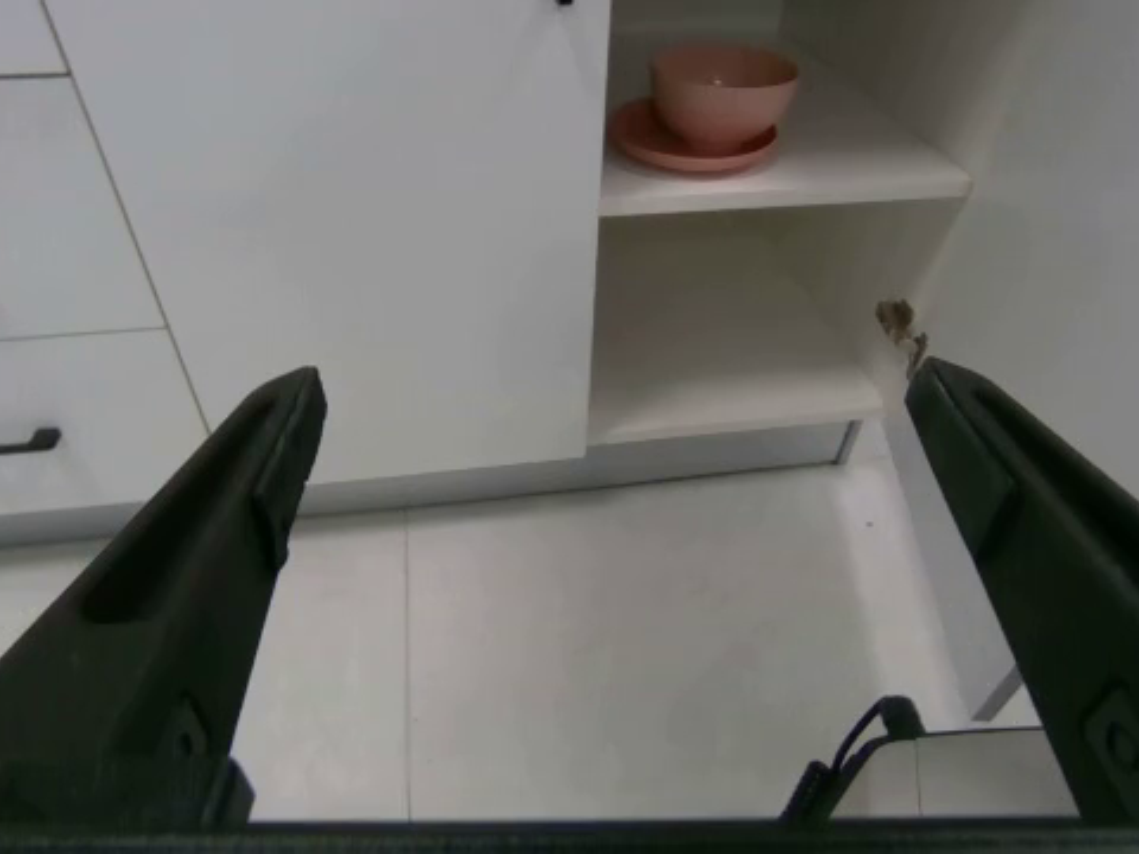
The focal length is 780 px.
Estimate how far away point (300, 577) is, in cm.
85.4
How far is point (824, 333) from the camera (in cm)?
99.3
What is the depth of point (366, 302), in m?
0.695
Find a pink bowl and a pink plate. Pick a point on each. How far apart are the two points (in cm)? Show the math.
Pink bowl: at (720, 105), depth ≈ 70.6 cm
Pink plate: at (646, 141), depth ≈ 74.5 cm
Offset across the image ≈ 6.6 cm
Depth offset = 74.5 − 70.6 = 3.9 cm
Straight-line distance = √(offset across the image² + depth offset²) = √(6.6² + 3.9²) = 7.7 cm
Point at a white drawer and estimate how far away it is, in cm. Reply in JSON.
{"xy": [91, 387], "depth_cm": 70.3}
